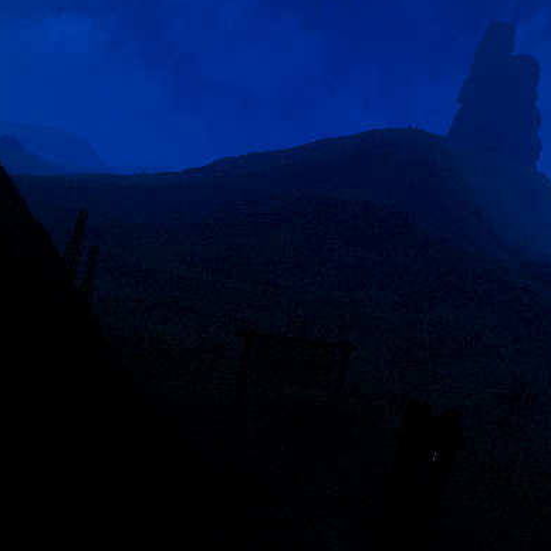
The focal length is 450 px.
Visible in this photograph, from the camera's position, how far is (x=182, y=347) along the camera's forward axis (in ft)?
55.1

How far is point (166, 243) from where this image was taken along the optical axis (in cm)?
3501

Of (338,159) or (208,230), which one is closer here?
(208,230)

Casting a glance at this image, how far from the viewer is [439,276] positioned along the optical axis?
106 ft

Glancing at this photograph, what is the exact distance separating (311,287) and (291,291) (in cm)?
188

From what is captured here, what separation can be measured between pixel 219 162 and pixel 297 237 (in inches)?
1093

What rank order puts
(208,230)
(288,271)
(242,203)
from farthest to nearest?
(242,203), (208,230), (288,271)

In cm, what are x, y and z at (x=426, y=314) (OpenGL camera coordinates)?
(947, -242, -2877)

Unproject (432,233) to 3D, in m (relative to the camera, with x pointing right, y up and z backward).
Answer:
(12.77, 3.45, -37.09)

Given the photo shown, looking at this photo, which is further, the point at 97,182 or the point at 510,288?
the point at 97,182

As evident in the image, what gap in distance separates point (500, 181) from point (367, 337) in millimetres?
56079

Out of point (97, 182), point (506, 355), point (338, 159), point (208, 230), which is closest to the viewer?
point (506, 355)

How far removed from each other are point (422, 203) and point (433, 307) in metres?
19.4

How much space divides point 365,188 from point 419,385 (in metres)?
30.6

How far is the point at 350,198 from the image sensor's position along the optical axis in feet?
130

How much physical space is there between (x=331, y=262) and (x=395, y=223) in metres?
6.32

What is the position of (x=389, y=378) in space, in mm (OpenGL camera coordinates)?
(4913, -4414, -19844)

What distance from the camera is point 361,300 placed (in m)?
29.0

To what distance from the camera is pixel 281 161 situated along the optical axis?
56065mm

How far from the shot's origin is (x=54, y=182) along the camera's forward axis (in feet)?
151

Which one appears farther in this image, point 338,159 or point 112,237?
point 338,159

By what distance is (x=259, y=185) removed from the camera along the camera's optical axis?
4725 cm

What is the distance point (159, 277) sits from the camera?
2906cm
